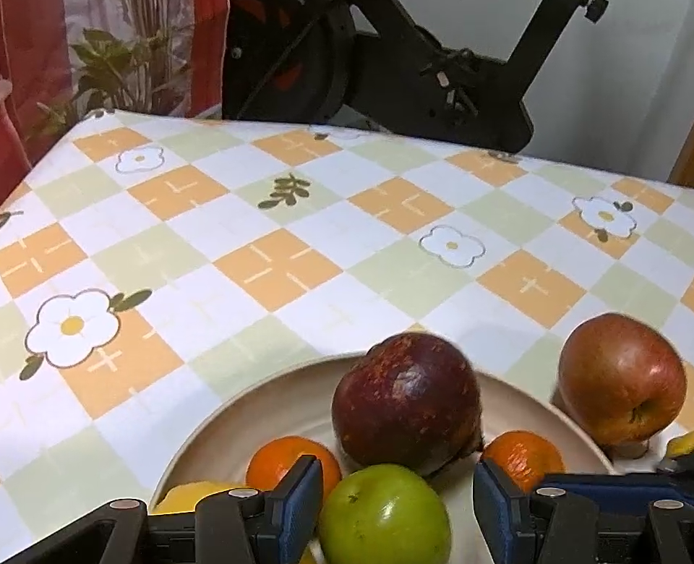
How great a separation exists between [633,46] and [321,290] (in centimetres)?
113.0

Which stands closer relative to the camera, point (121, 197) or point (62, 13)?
point (121, 197)

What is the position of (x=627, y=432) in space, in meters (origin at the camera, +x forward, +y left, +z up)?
(0.217, -0.129, -0.067)

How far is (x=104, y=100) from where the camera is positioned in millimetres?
818

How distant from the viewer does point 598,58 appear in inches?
42.91

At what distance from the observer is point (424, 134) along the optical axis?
111.5 centimetres

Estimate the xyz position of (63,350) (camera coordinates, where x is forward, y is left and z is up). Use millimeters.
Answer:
(254, 150, -32)

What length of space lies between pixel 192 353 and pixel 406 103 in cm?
94.2

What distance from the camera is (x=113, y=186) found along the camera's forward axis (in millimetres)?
367

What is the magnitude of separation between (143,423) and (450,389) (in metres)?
0.140

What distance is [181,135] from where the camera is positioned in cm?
42.9

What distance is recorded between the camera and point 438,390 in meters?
0.188

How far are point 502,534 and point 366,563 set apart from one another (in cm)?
6.9

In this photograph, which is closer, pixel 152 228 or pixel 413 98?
pixel 152 228

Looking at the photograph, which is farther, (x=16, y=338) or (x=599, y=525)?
(x=16, y=338)

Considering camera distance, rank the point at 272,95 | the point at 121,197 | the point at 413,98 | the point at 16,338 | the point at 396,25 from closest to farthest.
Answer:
the point at 16,338 → the point at 121,197 → the point at 396,25 → the point at 413,98 → the point at 272,95

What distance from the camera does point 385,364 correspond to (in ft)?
0.644

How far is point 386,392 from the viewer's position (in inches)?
7.44

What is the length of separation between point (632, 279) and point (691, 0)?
3.325 ft

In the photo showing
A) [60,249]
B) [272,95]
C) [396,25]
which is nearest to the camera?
[60,249]

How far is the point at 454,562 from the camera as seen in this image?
0.189 m

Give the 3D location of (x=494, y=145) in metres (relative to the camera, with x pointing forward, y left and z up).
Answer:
(1.052, -0.294, 0.283)

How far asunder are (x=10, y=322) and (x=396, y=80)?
37.77 inches
